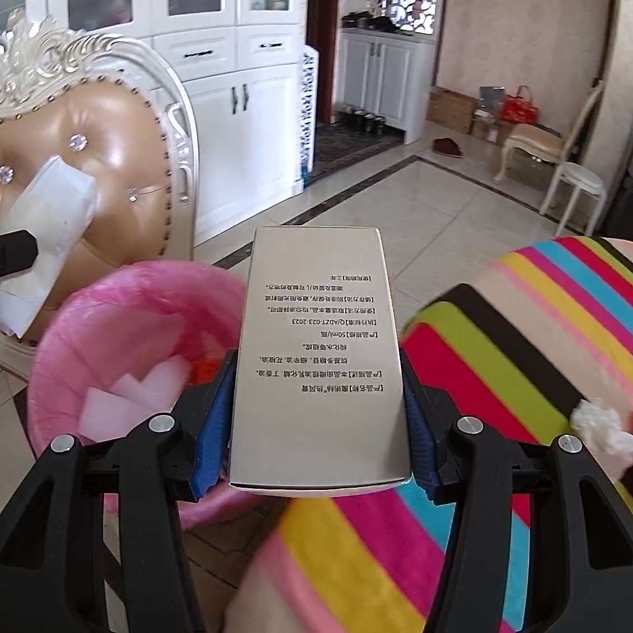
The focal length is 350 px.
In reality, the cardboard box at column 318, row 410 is two inches wide.
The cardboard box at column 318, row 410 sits four inches from the camera.
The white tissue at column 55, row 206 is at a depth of five inches.
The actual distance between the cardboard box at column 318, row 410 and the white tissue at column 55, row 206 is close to six inches.
